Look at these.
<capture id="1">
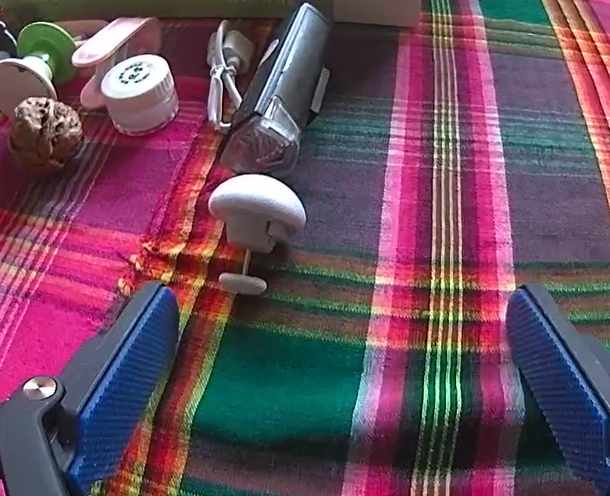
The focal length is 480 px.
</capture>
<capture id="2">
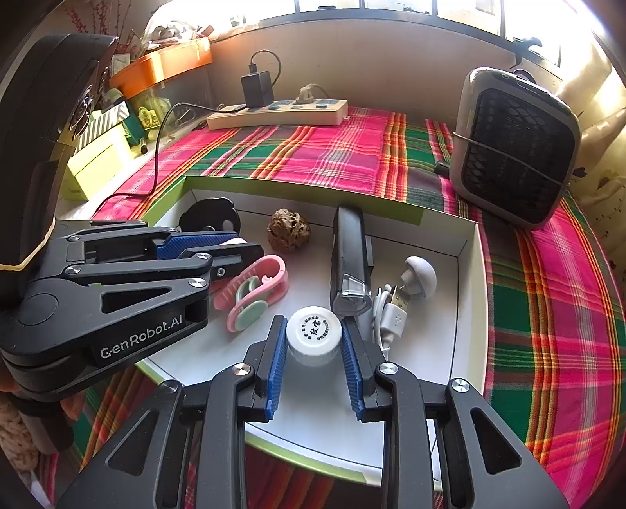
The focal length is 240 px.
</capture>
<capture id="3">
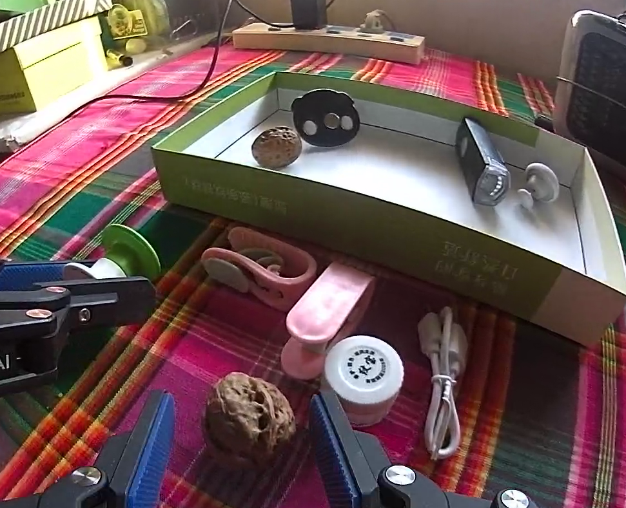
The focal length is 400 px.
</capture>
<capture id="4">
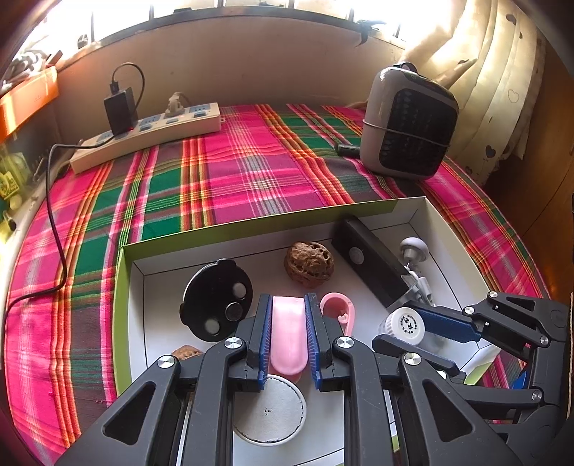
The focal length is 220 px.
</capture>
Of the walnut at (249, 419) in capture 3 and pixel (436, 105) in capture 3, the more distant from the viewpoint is pixel (436, 105) in capture 3.
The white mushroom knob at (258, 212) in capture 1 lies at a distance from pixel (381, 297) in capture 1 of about 1.6 inches.
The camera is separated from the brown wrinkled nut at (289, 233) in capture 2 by 5.9 inches.
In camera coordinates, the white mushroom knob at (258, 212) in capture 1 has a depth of 4.8 inches.
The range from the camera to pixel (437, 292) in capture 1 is 5.0 inches.
